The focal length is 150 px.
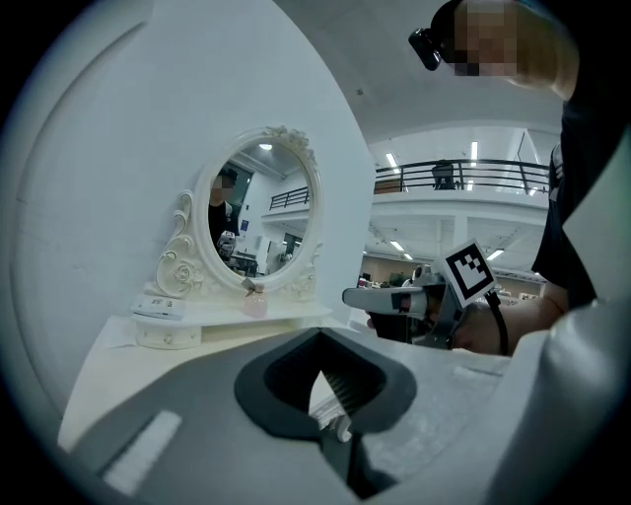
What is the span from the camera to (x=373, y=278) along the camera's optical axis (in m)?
5.976

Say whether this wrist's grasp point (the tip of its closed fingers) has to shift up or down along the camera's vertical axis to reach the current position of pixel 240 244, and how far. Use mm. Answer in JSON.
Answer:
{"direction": "up", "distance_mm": 88}

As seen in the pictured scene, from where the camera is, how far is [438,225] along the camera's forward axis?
2948 mm

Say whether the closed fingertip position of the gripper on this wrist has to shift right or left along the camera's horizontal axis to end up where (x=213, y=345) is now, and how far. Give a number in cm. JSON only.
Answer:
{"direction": "left", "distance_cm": 30.8}

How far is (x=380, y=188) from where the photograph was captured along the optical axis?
3.330 m

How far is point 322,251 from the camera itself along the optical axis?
78.3 centimetres

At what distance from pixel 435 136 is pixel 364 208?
15.141 ft

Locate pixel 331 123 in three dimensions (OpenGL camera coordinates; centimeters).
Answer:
(9.2, 77.7, -72.1)

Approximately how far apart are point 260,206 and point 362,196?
0.836 metres

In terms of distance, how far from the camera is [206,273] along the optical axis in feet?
1.328

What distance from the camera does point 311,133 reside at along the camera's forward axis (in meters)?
0.616

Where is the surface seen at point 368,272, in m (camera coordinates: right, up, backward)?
(2.188, -0.809, -6.042)

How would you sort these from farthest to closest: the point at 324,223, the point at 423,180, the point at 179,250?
the point at 423,180 → the point at 324,223 → the point at 179,250

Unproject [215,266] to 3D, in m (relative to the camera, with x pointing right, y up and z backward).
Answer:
(-0.318, -0.042, -0.416)

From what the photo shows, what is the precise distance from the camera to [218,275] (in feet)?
1.402

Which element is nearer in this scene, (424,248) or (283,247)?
(283,247)

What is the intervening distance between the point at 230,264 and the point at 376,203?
343.5 cm

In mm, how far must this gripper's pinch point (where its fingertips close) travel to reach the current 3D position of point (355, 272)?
1079

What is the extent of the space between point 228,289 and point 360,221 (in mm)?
983

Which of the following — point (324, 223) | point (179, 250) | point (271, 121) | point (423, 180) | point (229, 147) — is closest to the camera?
point (179, 250)

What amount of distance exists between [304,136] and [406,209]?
292.4 cm

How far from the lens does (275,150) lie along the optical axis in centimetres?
53.1

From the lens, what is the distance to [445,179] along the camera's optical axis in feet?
8.065

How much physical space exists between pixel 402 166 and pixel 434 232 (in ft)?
6.460

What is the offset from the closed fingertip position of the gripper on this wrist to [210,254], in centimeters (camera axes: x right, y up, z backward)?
(-33.3, 4.9, -29.2)

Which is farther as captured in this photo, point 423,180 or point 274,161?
point 423,180

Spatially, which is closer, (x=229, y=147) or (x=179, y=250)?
(x=179, y=250)
